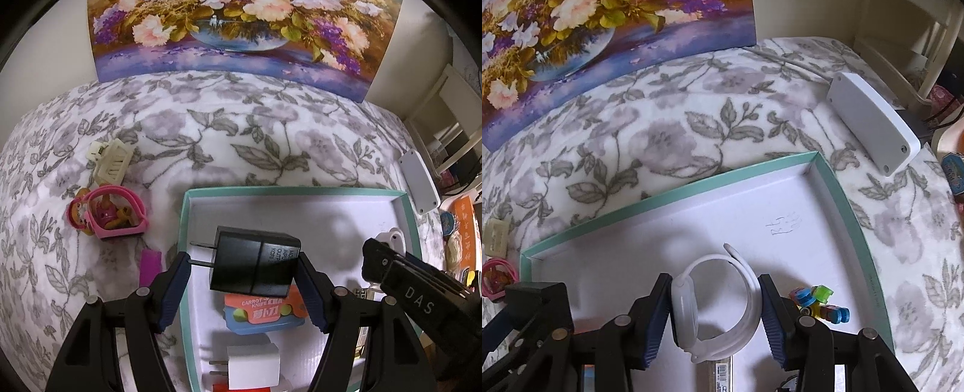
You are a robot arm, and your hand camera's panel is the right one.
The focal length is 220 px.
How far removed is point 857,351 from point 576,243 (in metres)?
0.22

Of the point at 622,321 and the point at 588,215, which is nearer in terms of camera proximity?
the point at 622,321

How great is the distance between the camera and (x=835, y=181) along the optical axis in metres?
0.15

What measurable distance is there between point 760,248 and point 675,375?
122 millimetres

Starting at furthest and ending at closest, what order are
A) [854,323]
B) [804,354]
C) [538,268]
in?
[538,268], [854,323], [804,354]

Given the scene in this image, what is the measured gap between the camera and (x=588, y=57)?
245mm

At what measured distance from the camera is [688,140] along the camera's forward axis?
0.21 m

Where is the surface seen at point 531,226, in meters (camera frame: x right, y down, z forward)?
(-0.228, 0.029, 0.188)

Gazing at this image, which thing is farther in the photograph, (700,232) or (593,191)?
(593,191)

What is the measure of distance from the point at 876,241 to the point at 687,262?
16.5cm

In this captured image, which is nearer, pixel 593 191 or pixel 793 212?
pixel 793 212

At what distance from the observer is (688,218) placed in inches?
6.98

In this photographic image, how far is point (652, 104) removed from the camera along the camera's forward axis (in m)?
0.24

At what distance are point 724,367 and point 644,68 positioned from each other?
1.245 feet

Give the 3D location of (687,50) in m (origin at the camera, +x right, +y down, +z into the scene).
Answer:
(-0.050, -0.226, 0.283)

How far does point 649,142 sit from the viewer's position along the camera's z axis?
0.718 ft

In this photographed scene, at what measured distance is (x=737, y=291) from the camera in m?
0.15

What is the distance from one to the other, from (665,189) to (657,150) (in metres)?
0.05

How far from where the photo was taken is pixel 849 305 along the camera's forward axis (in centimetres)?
13.7

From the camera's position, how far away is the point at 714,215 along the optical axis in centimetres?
17.7

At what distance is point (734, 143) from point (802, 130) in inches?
2.87

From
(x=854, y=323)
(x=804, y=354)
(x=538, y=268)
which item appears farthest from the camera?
(x=538, y=268)

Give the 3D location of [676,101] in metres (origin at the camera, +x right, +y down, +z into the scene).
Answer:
(-0.052, -0.109, 0.233)
